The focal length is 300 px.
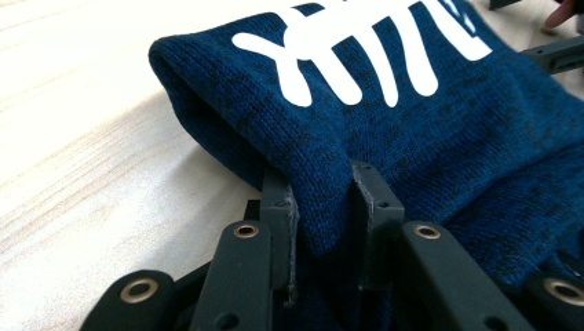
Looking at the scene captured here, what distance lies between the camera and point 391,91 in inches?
5.09

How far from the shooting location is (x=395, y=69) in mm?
135

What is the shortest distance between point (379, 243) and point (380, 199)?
12 millimetres

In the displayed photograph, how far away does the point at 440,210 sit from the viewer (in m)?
0.10

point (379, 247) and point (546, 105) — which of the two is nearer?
point (379, 247)

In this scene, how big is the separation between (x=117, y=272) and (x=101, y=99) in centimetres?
7.4

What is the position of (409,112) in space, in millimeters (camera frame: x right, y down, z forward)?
(51, -23, 129)

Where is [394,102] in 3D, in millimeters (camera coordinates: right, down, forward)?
(44, -27, 128)

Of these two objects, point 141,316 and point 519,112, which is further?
point 519,112

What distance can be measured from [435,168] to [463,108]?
38 mm

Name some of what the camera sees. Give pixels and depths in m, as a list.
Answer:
- hat (384,130): 0.121 m

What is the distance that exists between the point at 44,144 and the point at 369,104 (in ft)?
0.42

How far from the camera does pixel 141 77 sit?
0.14 metres

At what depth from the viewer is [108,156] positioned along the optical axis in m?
0.12

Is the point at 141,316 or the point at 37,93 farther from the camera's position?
the point at 37,93

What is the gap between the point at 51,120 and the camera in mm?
118

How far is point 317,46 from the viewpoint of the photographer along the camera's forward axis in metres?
0.12

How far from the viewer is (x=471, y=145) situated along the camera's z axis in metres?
0.12
